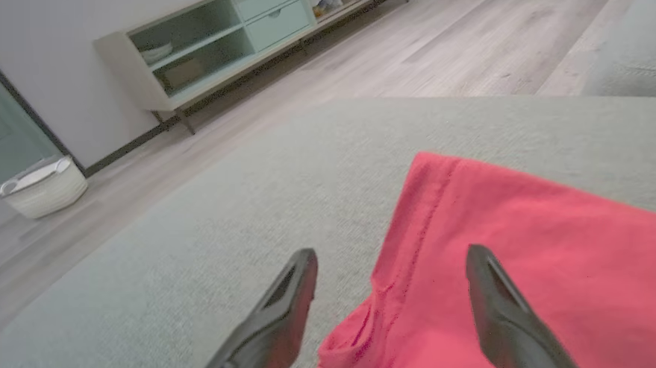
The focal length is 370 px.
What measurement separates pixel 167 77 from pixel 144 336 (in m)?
2.018

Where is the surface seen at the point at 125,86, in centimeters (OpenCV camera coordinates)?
(-97.8, -46.8, 202.3)

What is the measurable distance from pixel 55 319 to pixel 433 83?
1352 mm

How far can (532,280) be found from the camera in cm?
11.4

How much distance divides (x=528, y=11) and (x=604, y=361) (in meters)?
2.029

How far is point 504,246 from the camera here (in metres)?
0.126

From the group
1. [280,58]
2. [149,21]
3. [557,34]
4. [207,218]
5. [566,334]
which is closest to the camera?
[566,334]

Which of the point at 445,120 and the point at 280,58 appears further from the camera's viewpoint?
the point at 280,58

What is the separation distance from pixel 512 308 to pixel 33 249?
73.99 inches

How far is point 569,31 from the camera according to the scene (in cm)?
134.2

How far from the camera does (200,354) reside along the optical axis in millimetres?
202

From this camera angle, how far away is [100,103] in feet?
6.513

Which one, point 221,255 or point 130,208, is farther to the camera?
point 130,208

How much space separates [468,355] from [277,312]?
0.065 meters

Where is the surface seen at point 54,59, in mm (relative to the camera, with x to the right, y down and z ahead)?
(-1192, -542, 1849)

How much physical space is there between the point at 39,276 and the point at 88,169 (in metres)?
0.785

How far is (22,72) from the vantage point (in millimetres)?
1791

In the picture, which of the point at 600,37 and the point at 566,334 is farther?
the point at 600,37

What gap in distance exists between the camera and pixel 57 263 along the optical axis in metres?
1.360

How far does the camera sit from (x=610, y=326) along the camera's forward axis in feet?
0.296

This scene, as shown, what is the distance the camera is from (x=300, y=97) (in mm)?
1838

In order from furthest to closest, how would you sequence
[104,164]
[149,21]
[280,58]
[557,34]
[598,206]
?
[280,58], [104,164], [149,21], [557,34], [598,206]

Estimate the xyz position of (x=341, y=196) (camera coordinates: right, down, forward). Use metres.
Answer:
(0.010, 0.009, 0.271)
